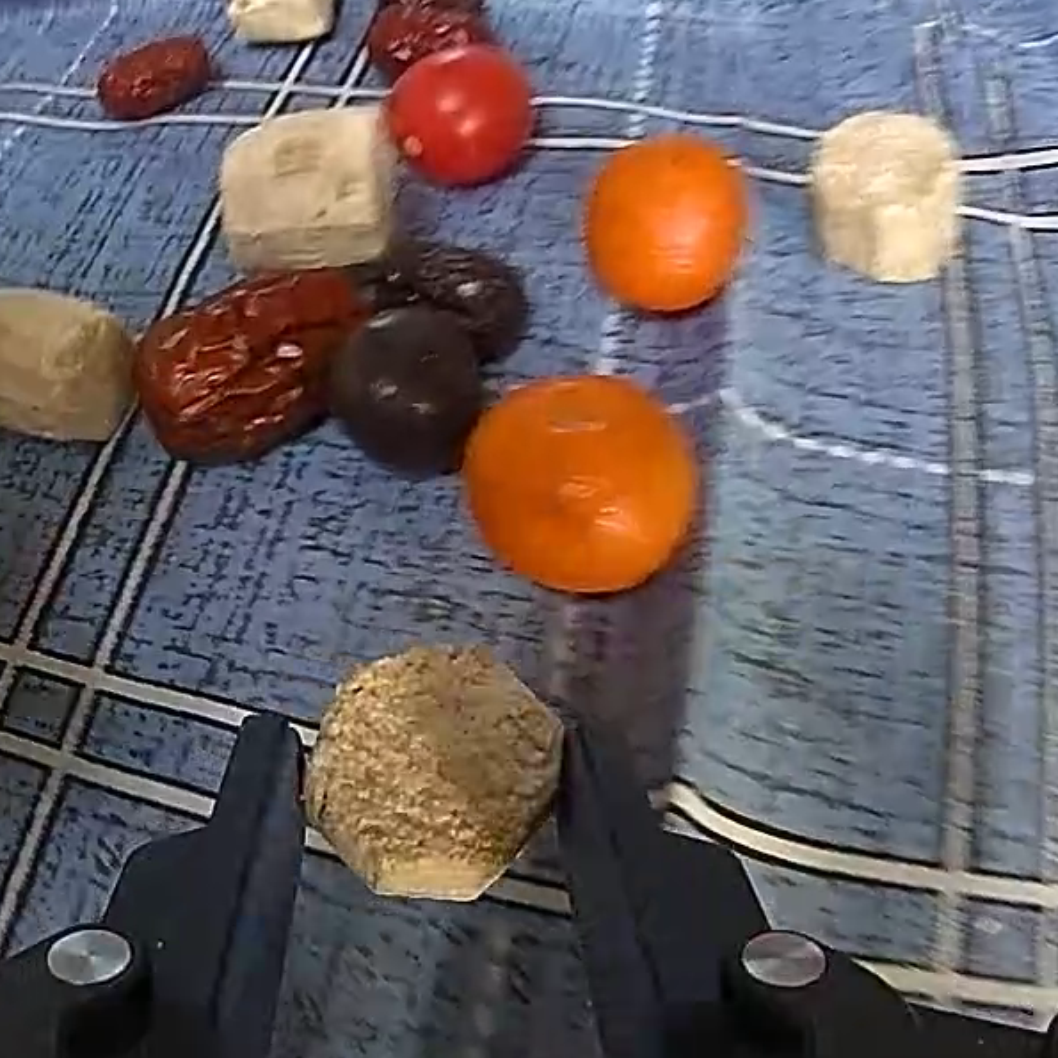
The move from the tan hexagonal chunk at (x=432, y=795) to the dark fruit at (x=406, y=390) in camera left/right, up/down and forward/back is 4 mm left, 47 mm up and 59 mm forward.
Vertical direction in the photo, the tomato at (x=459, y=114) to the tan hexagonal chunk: down.
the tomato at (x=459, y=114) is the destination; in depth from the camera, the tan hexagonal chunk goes farther
